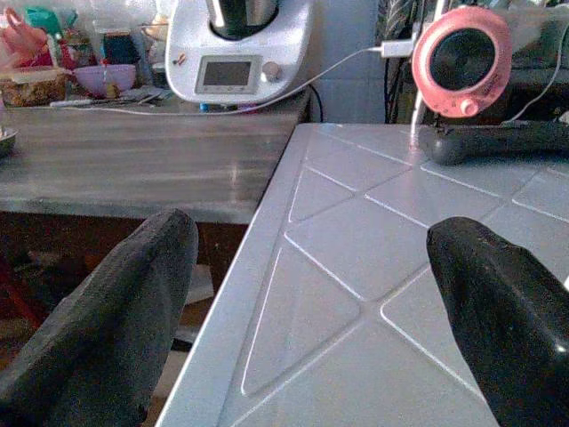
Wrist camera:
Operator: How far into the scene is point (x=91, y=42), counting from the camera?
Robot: Roughly 0.975 m
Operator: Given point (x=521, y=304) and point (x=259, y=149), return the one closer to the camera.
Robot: Point (x=521, y=304)
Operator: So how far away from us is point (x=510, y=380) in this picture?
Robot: Roughly 0.066 m
